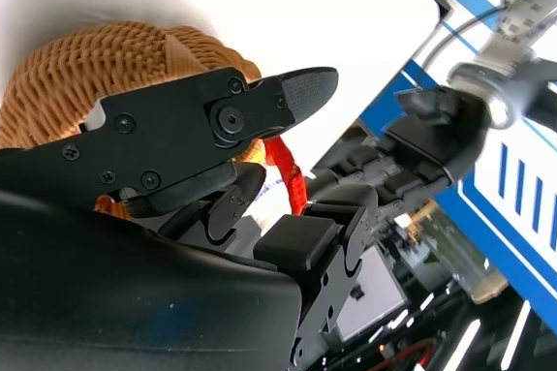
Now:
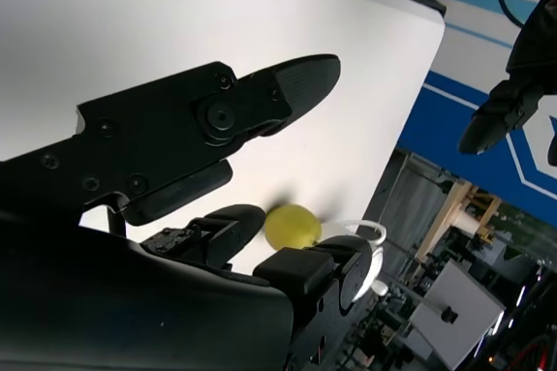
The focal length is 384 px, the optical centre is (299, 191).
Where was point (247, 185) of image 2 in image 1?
hidden
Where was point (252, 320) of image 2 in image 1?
on the gripper
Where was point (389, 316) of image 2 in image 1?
hidden
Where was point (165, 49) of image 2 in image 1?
out of view
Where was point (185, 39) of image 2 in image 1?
out of view
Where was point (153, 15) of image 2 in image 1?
out of view
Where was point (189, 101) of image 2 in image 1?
on the gripper
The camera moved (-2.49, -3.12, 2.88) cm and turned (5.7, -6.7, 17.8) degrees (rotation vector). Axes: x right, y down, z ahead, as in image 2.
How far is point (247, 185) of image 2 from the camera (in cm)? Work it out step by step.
Same point in image 1: hidden, so can't triangulate
Depth by eye: about 37.8 cm
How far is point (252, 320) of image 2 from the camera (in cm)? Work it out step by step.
Same point in image 1: it moves with the camera, so can't triangulate
Depth by eye: about 7.5 cm
